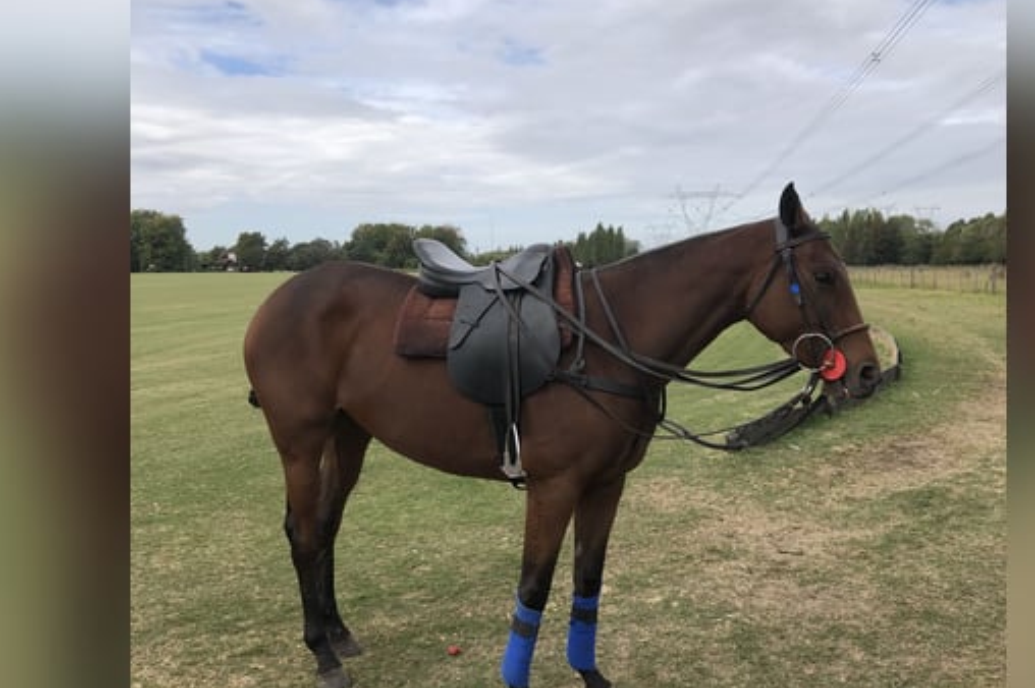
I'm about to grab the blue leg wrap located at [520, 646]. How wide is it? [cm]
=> 9.9cm
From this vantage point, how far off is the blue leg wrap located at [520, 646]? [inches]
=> 124.5in
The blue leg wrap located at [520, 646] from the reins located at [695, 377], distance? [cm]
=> 104.2cm
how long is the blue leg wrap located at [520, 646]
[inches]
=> 10.2in
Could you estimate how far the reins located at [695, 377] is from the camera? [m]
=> 3.216m
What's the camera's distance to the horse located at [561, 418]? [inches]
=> 123.5in
